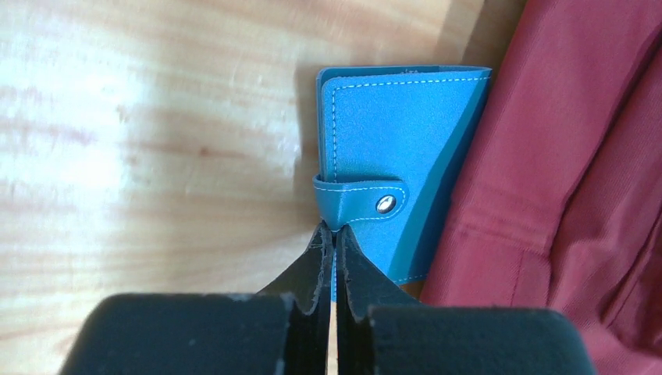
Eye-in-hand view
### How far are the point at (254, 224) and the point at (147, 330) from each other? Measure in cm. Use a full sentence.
Measured in 3D, the distance from the point at (254, 224) to the point at (147, 330) is 11.3 cm.

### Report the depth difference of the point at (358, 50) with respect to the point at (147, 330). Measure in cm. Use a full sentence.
Measured from the camera, the point at (358, 50) sits behind the point at (147, 330) by 10.5 cm.

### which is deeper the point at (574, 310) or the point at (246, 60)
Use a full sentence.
Ranking the point at (574, 310) and the point at (246, 60) by depth, the farther comes out as the point at (574, 310).

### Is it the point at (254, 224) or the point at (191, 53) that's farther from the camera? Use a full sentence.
For the point at (254, 224) versus the point at (191, 53), the deeper object is the point at (254, 224).

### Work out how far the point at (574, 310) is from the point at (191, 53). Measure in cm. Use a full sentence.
The estimated distance from the point at (191, 53) to the point at (574, 310) is 19.9 cm.

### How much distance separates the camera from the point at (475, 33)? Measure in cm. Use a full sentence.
From the viewpoint of this photo, the point at (475, 33) is 15.6 cm away.

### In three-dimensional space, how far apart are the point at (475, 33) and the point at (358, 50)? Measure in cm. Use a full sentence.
Measured in 3D, the distance from the point at (475, 33) to the point at (358, 50) is 6.2 cm.

